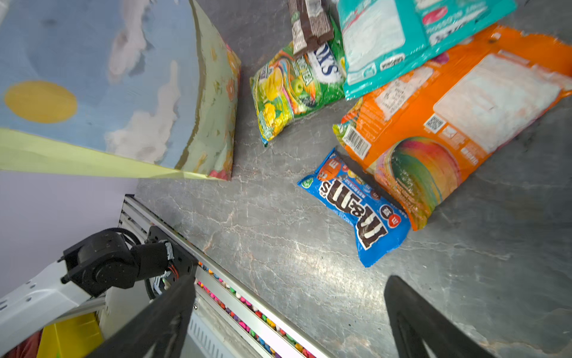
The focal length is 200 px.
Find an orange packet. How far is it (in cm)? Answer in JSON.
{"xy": [426, 128], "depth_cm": 17.2}
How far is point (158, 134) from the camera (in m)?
0.220
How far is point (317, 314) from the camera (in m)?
0.238
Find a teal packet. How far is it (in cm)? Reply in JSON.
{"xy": [450, 20], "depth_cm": 17.3}
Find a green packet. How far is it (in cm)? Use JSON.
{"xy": [293, 86], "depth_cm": 25.7}
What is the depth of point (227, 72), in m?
0.313
